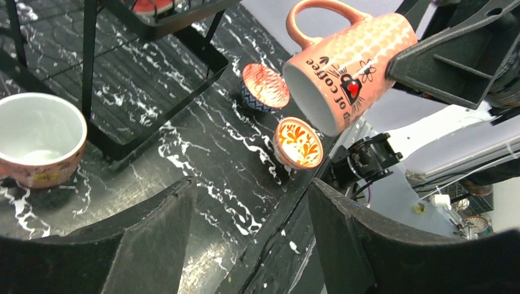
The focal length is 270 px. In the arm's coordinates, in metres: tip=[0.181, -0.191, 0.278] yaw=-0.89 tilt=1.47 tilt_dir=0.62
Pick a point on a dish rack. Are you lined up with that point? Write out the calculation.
Dish rack: pixel (75, 70)
Going straight down, the gripper lands at: (142, 259)
Gap right in the image ≈ -0.164 m
Gap up in the image ≈ 0.264 m
Image right, in the arm's axes = (cos(yaw), sin(yaw)) = (cos(-0.89), sin(-0.89)) = (0.629, -0.777)
Image up, in the arm's axes = (-sin(yaw), cos(yaw)) = (0.777, 0.629)
Move = gap right × image right + gap up × image up = -0.164 × (0.629, -0.777) + 0.264 × (0.777, 0.629) = (0.102, 0.293) m
Target = tip + move = (0.181, -0.191) + (0.102, 0.293) = (0.283, 0.102) m
Distance to move = √(0.102² + 0.293²) = 0.310 m
Lined up (within 0.02 m)? 0.310 ≥ 0.02, so no
